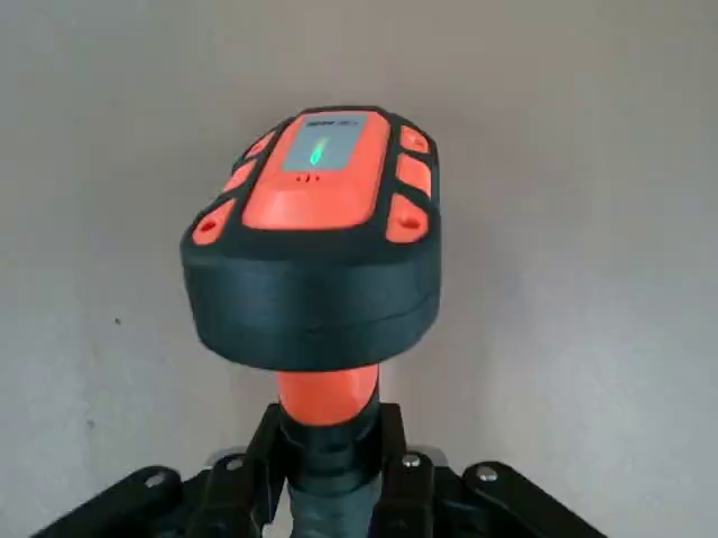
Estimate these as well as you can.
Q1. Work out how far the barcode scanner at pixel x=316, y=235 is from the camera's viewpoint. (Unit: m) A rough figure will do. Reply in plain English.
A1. From the lens, the barcode scanner at pixel x=316, y=235 is about 0.10 m away.

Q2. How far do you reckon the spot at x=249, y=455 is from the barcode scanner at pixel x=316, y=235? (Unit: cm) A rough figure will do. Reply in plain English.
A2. The actual distance between the spot at x=249, y=455 and the barcode scanner at pixel x=316, y=235 is close to 6 cm.

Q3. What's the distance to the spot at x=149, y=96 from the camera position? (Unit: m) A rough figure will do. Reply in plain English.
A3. From where the picture was taken, the spot at x=149, y=96 is about 0.21 m away.

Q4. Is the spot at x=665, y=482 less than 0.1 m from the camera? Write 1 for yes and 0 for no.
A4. 0

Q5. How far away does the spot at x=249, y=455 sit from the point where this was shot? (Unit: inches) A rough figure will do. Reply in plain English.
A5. Seen from the camera, the spot at x=249, y=455 lies at a depth of 5 in.

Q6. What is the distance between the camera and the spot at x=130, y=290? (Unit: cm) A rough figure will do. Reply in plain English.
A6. The spot at x=130, y=290 appears at a camera distance of 21 cm.

